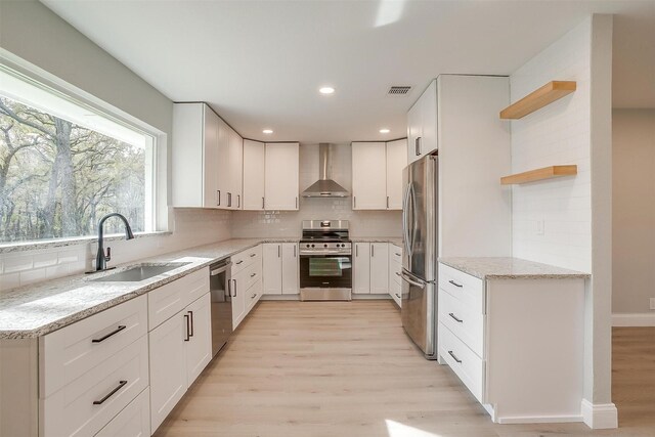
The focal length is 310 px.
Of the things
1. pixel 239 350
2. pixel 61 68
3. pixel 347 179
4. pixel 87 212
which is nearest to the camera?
pixel 61 68

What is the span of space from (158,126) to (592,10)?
3.27 meters

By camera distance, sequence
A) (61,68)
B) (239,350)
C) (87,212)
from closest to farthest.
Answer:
(61,68) < (87,212) < (239,350)

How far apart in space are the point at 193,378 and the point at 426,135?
2710 mm

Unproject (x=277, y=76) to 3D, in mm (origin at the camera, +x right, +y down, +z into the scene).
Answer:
(-404, -1157, 2504)

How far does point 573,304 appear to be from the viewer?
1.84 meters

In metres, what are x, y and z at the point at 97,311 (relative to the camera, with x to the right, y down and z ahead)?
(-0.92, 0.37, 1.24)

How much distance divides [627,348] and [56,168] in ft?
15.6

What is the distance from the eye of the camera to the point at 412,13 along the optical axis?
176 cm

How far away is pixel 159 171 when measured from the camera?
3008 mm

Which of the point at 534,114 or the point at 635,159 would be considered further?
the point at 635,159

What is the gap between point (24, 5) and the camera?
1555 millimetres

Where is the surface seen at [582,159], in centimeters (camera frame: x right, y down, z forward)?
(154, -36, 186)

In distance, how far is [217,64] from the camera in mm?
2322

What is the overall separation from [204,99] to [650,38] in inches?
138

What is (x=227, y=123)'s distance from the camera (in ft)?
12.6

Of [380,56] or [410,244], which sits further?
[410,244]

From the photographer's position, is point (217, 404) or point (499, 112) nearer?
point (217, 404)

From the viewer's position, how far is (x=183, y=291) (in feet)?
6.65

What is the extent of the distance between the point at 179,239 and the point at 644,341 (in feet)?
15.3

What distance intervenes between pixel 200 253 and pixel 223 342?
855 millimetres

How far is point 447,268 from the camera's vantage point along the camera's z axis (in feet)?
7.95

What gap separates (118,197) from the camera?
8.28ft
